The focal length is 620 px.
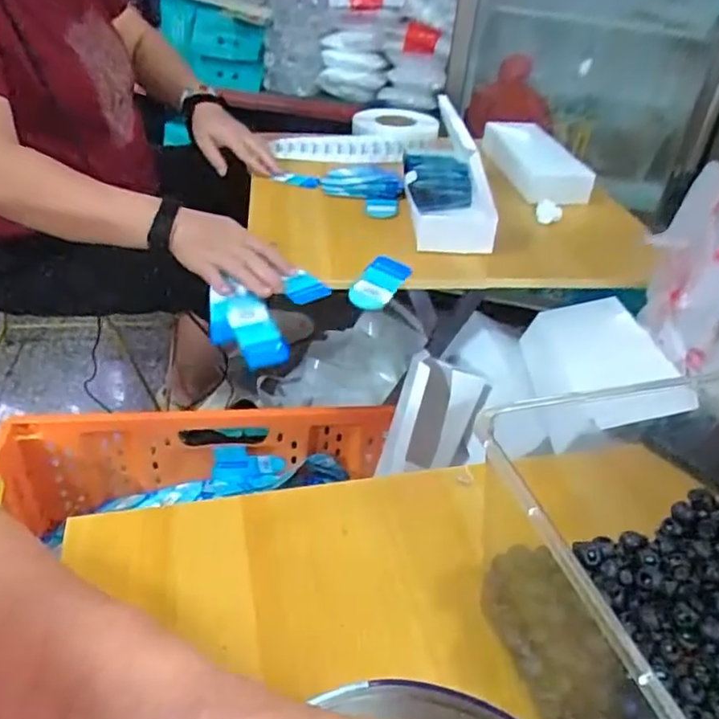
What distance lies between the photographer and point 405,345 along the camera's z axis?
1253 mm

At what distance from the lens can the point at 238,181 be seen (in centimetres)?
102.5

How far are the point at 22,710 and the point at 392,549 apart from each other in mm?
246

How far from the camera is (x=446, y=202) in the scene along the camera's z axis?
93.5 cm

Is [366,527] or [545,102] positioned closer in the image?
[366,527]

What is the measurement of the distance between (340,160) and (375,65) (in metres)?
0.642

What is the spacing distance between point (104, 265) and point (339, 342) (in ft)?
1.702

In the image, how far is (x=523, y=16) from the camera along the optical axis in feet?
4.675

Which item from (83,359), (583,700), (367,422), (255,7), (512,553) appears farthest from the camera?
(255,7)

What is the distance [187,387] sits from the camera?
1.214 meters

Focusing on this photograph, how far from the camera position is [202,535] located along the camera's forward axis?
43.6 cm

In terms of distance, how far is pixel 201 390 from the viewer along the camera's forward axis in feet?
3.965

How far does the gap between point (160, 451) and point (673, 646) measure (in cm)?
71.5

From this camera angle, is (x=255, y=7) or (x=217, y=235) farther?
(x=255, y=7)

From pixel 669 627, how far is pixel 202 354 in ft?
3.103

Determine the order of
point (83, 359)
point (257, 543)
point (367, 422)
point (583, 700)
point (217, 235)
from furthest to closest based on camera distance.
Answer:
point (83, 359) → point (367, 422) → point (217, 235) → point (257, 543) → point (583, 700)

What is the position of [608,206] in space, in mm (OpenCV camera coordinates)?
(370, -226, 919)

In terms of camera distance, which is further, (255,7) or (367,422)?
(255,7)

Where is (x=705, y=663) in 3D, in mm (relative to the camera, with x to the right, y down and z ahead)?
(205, 181, 368)

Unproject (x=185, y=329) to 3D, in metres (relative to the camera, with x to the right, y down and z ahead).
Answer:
(-0.324, -0.055, 1.148)

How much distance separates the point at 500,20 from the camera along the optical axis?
1.403 m

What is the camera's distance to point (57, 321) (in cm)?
143.6

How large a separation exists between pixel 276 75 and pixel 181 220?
43.82 inches
